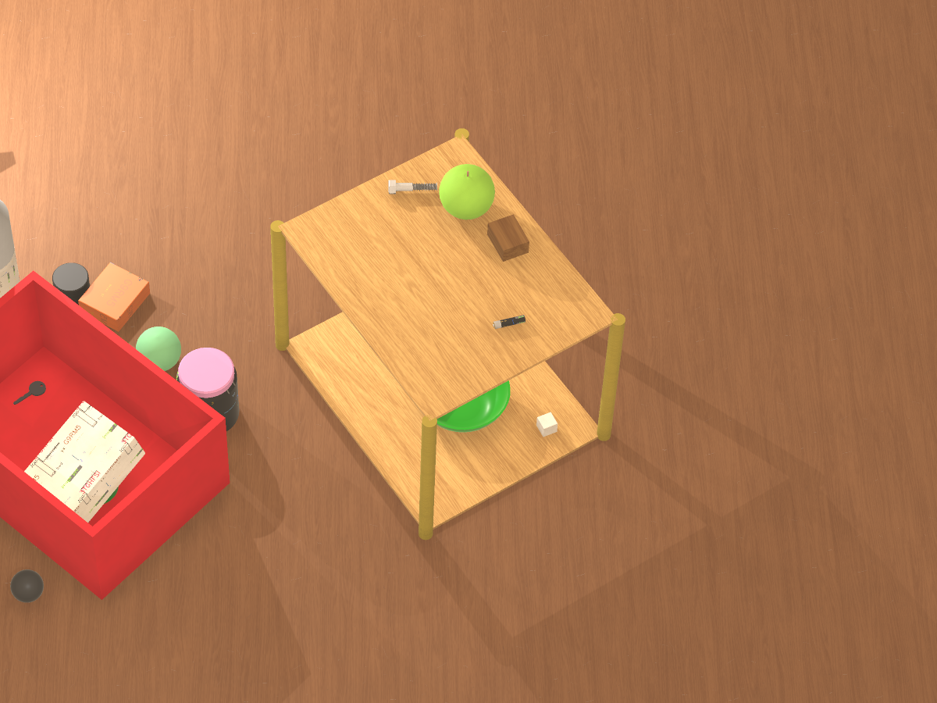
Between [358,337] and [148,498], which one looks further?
[358,337]

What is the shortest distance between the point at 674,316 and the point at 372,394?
478 mm

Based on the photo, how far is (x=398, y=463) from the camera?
4.208 metres

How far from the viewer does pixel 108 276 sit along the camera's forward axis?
14.278ft

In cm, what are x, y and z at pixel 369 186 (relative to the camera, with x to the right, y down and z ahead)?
(-14.0, -23.5, 413.2)

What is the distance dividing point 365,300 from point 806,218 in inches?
32.64

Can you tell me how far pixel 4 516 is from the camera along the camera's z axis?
412.9cm

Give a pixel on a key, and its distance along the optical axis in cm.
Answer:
[33, 390], 426.1 cm

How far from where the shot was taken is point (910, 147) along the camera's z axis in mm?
4580

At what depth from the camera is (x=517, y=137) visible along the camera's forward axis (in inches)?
179.79

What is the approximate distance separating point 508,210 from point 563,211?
0.382 metres

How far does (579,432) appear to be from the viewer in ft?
13.938

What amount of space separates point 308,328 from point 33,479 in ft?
1.635

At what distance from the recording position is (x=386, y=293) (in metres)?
4.026

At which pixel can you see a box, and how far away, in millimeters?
(86, 461), 4092 millimeters

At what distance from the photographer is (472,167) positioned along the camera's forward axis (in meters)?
4.070

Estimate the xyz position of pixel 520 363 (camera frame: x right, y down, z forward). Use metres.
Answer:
(0.071, 0.017, 3.966)

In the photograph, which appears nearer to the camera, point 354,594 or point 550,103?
point 354,594
